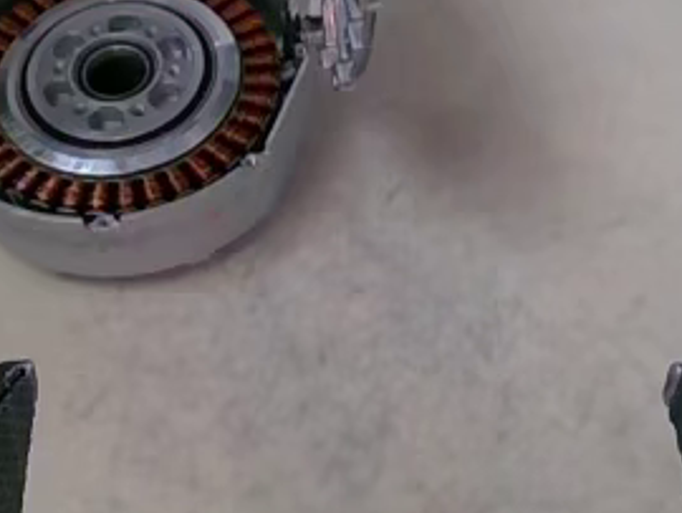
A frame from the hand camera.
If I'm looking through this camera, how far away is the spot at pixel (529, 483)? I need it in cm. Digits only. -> 19.5
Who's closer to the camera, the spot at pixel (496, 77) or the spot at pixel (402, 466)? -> spot at pixel (402, 466)
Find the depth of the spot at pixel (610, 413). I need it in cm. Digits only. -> 20.3
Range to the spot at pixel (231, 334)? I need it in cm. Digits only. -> 21.1
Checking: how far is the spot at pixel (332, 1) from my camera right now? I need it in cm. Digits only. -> 19.8
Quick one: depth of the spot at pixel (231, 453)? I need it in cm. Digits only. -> 19.6
